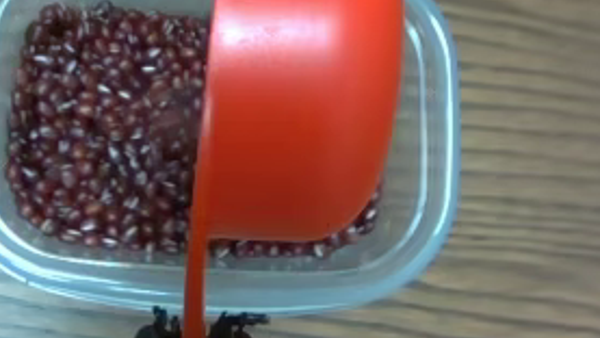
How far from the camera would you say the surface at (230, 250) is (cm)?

24.5

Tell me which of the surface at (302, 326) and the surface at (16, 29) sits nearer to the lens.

surface at (16, 29)

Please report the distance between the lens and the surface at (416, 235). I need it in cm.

23.2

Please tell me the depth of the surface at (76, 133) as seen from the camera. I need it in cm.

24.0

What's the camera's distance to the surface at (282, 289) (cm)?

21.9

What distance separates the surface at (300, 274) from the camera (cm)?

22.7

